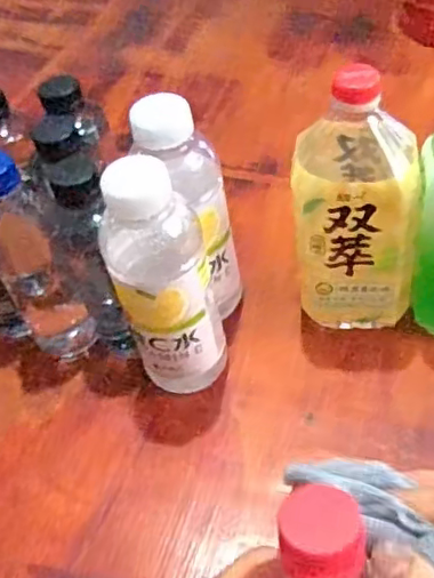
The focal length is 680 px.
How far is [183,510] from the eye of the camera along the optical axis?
470mm

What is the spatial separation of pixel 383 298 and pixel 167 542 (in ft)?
0.75

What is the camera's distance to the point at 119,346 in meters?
0.58

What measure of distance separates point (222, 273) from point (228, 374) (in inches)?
3.11

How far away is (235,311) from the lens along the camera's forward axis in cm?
58.0

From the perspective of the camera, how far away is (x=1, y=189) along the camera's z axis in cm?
47.2

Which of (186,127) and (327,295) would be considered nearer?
(186,127)

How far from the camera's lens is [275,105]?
0.76m

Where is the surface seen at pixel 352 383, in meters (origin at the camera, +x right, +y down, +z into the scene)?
(0.106, 0.074, 0.526)

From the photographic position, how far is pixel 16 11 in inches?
41.28

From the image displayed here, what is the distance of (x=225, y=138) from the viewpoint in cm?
72.9

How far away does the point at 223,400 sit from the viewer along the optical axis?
524mm

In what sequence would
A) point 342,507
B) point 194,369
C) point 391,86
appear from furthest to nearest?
point 391,86 > point 194,369 > point 342,507

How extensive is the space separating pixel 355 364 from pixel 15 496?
0.27 metres

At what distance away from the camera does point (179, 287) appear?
0.45m

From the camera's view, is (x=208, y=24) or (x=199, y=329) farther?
(x=208, y=24)

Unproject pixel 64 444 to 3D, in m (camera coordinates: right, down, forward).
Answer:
(-0.111, 0.115, 0.520)

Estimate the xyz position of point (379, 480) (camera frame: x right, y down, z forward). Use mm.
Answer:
(67, 78, 276)

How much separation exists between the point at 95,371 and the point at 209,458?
129 millimetres

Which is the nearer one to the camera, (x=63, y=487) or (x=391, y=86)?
(x=63, y=487)

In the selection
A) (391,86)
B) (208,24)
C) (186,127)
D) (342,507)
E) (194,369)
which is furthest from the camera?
(208,24)

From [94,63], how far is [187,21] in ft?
0.48

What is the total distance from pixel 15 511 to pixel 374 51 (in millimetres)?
645
